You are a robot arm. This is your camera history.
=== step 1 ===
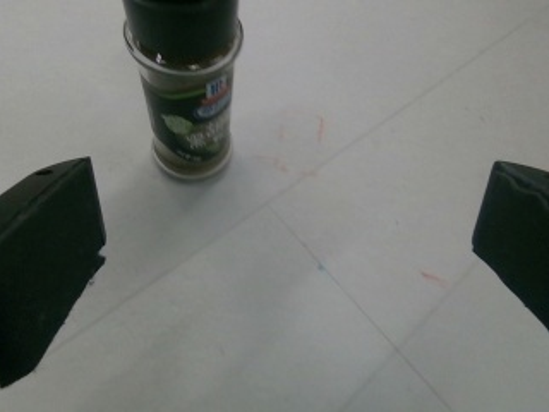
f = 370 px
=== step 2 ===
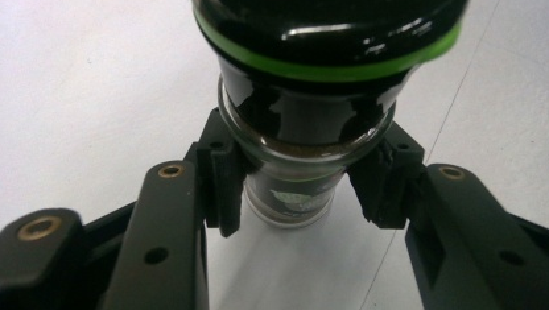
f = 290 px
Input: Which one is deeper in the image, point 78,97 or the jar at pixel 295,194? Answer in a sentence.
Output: As for the jar at pixel 295,194 and point 78,97, the farther away is point 78,97.
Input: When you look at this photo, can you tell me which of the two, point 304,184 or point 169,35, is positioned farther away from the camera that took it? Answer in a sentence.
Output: Between point 304,184 and point 169,35, the object deeper in the scene is point 169,35.
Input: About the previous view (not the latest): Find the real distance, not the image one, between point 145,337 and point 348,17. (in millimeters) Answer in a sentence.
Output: The distance separating point 145,337 and point 348,17 is roughly 248 mm.
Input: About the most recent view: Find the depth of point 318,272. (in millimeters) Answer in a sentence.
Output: The distance between the camera and point 318,272 comes out to 122 mm.
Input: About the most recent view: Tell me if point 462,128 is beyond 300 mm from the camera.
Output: No.
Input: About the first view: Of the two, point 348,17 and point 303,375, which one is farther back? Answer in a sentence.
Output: In terms of distance to the camera, between point 348,17 and point 303,375 the larger belongs to point 348,17.
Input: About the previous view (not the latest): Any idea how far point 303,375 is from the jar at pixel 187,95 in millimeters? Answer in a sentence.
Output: In the real scene, point 303,375 and the jar at pixel 187,95 are separated by 121 mm, point to point.
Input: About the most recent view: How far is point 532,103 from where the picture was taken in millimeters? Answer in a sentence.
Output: The depth of point 532,103 is 160 mm.
